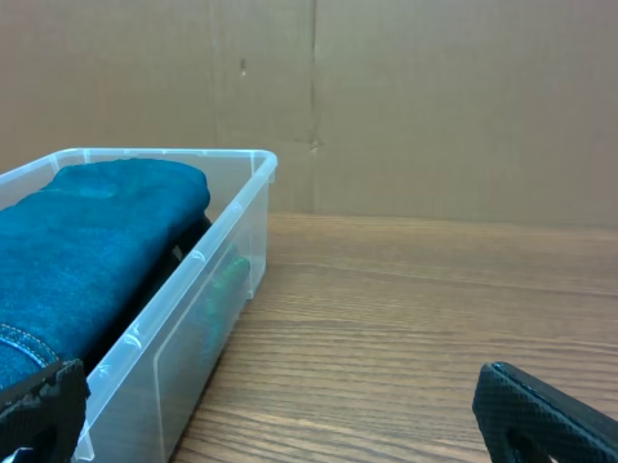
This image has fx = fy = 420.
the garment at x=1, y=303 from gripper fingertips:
214 millimetres
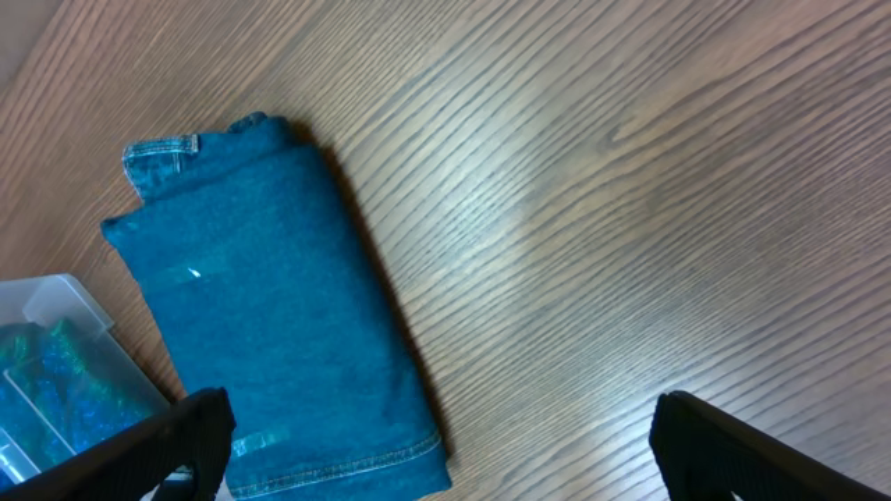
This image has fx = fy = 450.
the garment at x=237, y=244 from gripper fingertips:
261 millimetres
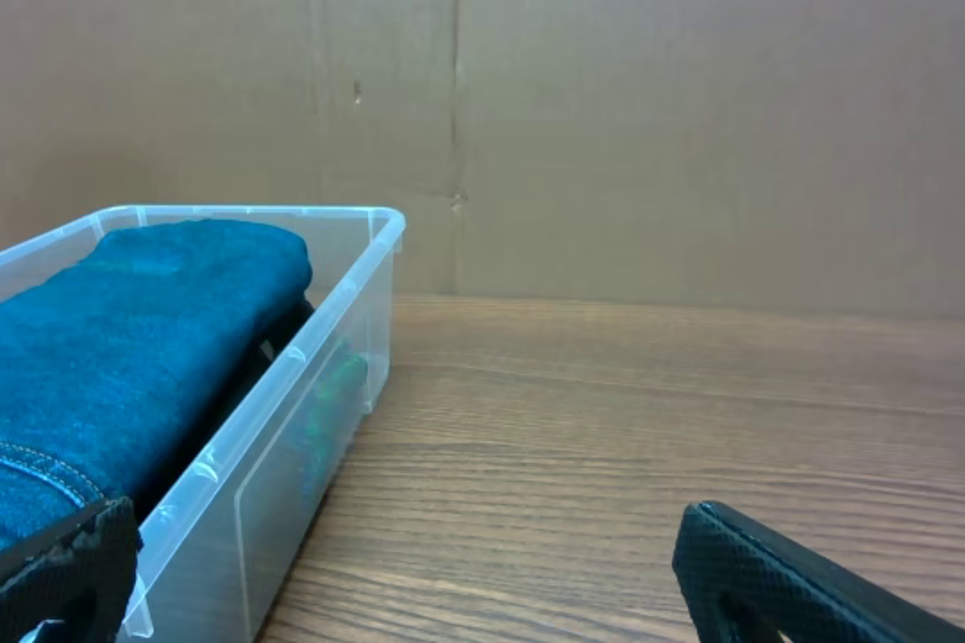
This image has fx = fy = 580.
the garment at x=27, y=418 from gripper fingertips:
215 millimetres
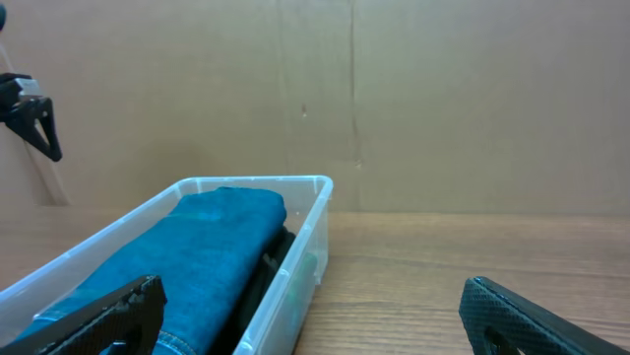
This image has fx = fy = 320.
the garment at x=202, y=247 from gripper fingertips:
289 millimetres
